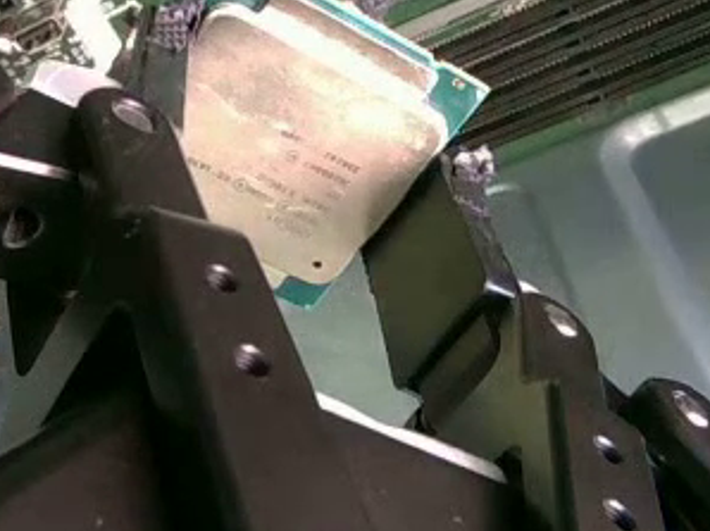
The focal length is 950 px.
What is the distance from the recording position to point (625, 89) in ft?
0.92

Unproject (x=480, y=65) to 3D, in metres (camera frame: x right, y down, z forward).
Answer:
(0.035, -0.057, 0.269)

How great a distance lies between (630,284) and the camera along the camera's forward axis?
9.68 inches

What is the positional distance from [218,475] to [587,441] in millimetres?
46

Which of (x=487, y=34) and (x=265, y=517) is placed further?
(x=487, y=34)

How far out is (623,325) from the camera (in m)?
0.24

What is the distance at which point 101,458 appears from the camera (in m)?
0.07

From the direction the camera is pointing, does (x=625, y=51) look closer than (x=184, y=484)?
No

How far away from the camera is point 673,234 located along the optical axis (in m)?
0.25

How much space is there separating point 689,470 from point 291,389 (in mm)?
56

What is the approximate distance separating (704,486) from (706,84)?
0.19 meters

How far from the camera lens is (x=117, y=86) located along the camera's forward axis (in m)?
0.12

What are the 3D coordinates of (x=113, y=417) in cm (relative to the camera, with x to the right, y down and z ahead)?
(-2.0, 1.3, 7.8)

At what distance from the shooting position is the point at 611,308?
243mm

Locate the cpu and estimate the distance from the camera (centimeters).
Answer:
(308,141), 14.8 centimeters

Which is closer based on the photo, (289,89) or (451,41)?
(289,89)

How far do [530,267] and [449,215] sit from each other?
0.12 metres

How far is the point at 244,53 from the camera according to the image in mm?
140
